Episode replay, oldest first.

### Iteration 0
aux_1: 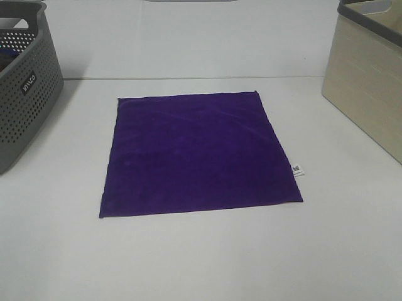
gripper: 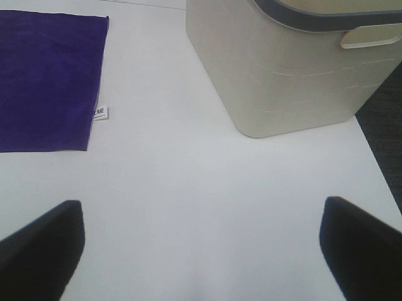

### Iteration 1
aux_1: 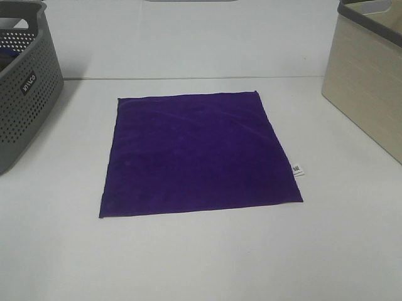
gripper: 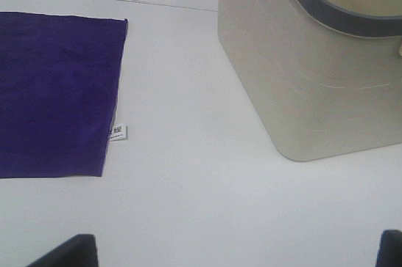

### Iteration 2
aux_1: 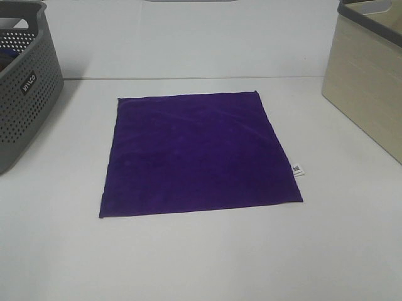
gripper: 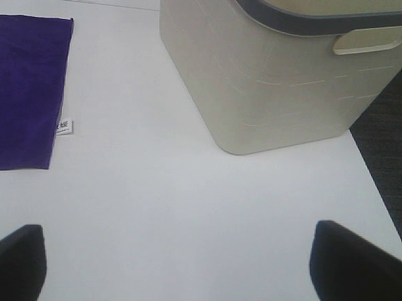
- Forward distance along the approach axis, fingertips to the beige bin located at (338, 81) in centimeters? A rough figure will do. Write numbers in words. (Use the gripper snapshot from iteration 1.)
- Twenty-five centimetres.
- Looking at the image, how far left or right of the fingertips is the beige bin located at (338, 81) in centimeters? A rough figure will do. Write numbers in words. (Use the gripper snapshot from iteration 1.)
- Right ten centimetres.
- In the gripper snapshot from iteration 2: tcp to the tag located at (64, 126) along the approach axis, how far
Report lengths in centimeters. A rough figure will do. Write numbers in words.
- Thirty-four centimetres.
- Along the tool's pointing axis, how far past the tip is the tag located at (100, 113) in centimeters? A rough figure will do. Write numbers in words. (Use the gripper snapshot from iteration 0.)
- Thirty-four centimetres.
